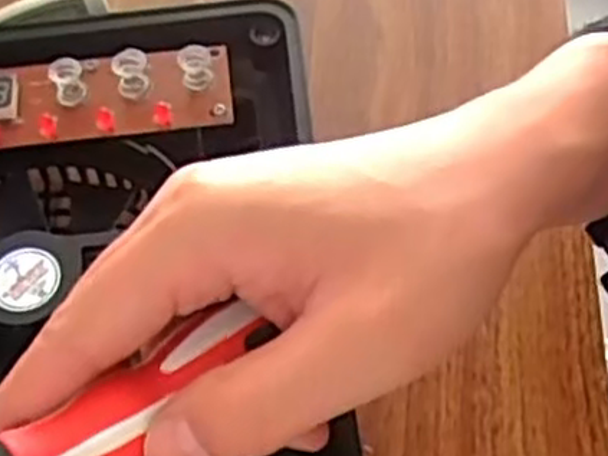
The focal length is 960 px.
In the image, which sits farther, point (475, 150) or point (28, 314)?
point (28, 314)

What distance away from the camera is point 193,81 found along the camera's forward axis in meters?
0.379

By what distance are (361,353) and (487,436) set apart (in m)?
0.157

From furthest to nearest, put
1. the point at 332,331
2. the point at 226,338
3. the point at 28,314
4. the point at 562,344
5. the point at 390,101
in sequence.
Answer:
the point at 390,101
the point at 562,344
the point at 28,314
the point at 226,338
the point at 332,331

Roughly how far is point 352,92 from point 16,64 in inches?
5.85

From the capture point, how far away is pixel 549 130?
261 mm

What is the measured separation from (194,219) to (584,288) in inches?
8.45

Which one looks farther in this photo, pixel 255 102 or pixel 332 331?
pixel 255 102

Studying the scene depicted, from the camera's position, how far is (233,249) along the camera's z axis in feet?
0.741

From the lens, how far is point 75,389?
0.236 metres

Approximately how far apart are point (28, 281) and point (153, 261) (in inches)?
5.28

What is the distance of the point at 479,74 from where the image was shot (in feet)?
1.482

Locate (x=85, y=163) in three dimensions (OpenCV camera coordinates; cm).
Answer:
(-9.0, -2.7, 39.5)

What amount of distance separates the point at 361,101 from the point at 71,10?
0.466 ft

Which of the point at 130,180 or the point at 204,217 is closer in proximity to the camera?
the point at 204,217

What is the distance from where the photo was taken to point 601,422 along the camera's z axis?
362 millimetres

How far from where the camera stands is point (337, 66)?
17.49 inches

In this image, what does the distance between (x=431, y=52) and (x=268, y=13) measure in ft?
0.309

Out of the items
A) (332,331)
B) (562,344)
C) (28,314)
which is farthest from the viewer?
(562,344)

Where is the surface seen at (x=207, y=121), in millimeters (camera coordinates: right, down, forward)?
(-38, -42, 375)

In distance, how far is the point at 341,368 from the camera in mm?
221

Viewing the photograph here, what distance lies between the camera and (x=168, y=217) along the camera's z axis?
22.9 cm

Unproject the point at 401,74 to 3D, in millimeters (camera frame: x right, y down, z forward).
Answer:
(46, -72, 449)
